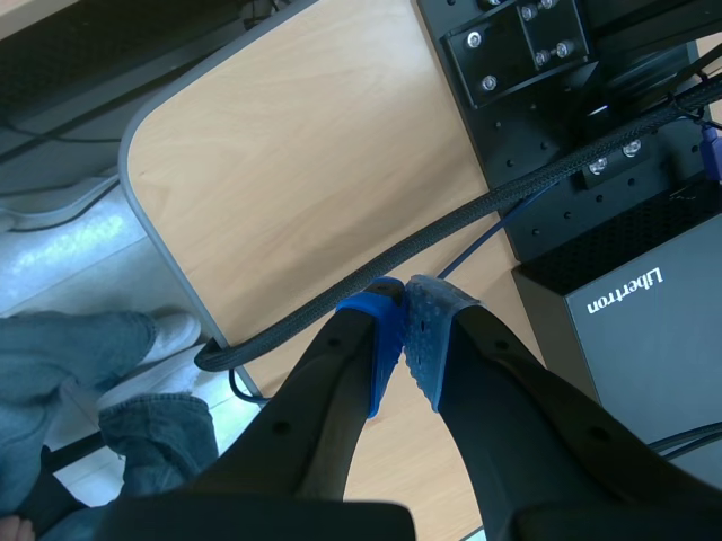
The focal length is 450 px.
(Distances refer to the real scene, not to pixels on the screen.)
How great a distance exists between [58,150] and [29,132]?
4.32 inches

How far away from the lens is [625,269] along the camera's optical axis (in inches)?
11.47

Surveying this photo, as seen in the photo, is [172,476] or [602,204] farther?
[172,476]

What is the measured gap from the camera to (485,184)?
0.337 meters

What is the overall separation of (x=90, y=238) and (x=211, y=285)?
0.737 m

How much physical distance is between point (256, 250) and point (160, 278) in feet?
2.360

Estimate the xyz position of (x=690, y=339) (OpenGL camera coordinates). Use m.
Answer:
(0.233, -0.044, -0.314)

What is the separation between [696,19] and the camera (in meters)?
0.201

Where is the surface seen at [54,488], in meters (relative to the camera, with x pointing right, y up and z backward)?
(-0.479, -0.325, -0.678)

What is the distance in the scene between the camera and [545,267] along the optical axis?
0.335m

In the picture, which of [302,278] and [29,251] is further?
[29,251]

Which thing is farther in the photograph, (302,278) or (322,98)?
(302,278)

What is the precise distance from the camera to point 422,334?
0.381 feet

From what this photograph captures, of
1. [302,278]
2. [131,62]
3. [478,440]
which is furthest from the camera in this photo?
[131,62]

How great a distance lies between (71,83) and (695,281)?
552 mm

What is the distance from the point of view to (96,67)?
41.6 centimetres

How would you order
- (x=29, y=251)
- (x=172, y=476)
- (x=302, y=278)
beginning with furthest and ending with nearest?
(x=29, y=251)
(x=172, y=476)
(x=302, y=278)

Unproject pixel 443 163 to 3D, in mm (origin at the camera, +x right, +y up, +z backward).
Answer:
(58, 85, -328)

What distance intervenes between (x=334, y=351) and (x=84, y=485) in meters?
1.184

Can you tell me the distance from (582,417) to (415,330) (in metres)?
0.057

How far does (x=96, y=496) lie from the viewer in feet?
3.272

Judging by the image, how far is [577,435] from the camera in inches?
2.50

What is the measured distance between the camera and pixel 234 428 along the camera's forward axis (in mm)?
1057
